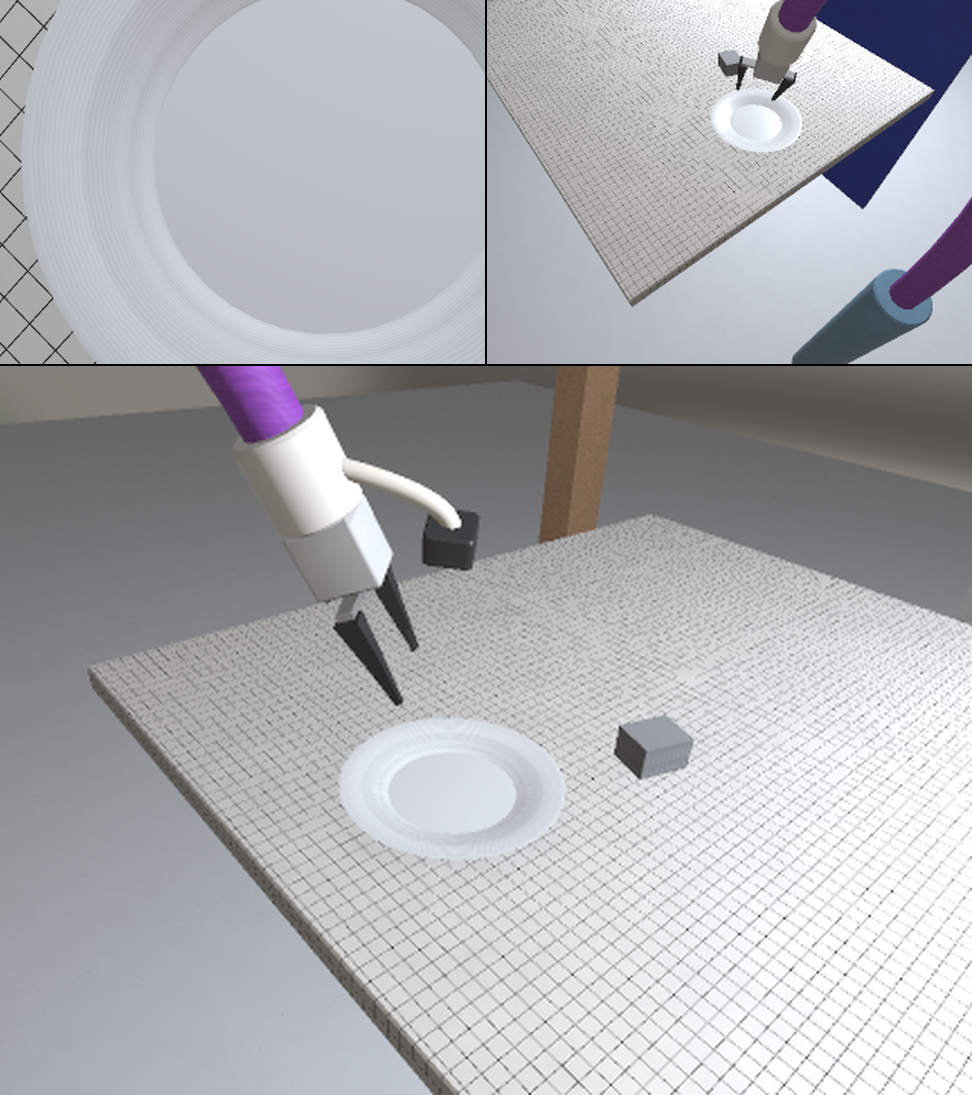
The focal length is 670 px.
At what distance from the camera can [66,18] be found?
0.734 ft

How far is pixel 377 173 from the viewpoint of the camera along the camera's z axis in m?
0.218

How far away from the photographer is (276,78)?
0.224 metres

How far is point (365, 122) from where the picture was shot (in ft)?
0.718

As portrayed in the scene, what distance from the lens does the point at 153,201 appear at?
0.753 ft

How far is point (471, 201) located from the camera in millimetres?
213

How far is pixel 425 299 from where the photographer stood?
21.5 cm

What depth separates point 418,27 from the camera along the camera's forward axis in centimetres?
21.7

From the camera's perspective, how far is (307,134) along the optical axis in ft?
0.728
